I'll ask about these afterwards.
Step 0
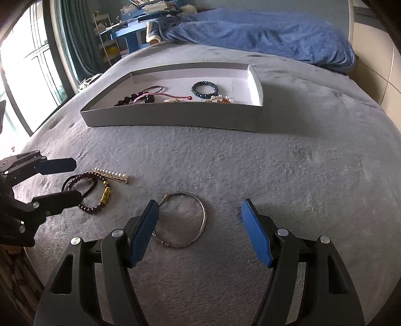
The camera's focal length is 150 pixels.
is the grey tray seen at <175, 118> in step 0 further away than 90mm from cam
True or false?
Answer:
true
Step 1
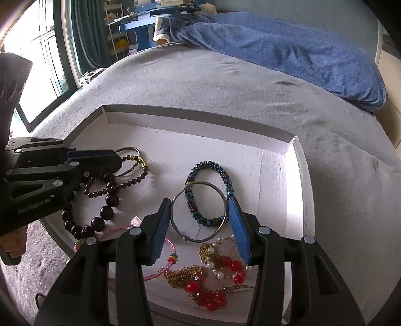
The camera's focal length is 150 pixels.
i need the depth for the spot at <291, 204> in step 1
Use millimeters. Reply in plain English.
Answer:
Along the camera's viewing axis, the spot at <291, 204> in step 1 is 128mm out.
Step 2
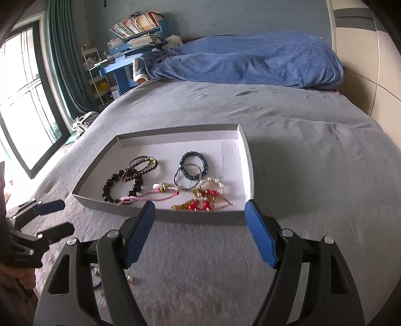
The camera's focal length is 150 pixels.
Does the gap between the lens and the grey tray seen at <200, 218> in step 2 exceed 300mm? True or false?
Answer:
false
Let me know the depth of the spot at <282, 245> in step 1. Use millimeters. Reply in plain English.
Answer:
In camera coordinates, the spot at <282, 245> in step 1 has a depth of 61mm.
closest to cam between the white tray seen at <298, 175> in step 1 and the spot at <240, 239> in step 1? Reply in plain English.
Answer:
Weighing the white tray seen at <298, 175> in step 1 against the spot at <240, 239> in step 1 for camera distance, the nearer is the spot at <240, 239> in step 1.
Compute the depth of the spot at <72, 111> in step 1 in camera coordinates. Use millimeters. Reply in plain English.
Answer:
The spot at <72, 111> in step 1 has a depth from the camera of 265mm.
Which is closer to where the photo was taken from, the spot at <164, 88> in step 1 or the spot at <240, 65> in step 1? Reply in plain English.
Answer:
For the spot at <164, 88> in step 1 versus the spot at <240, 65> in step 1, closer to the camera is the spot at <164, 88> in step 1.
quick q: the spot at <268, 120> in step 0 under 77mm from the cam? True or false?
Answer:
false
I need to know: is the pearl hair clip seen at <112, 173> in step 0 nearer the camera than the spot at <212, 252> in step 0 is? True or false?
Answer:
false
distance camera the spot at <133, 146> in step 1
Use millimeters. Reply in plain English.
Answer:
The distance from the camera to the spot at <133, 146> in step 1 comes out to 189mm.
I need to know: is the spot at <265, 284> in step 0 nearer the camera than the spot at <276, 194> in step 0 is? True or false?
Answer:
true
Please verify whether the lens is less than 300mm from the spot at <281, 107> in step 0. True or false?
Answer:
true
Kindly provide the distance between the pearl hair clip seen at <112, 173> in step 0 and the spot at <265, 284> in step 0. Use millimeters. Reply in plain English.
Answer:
distance from the pearl hair clip seen at <112, 173> in step 0 to the spot at <265, 284> in step 0 is roughly 172mm
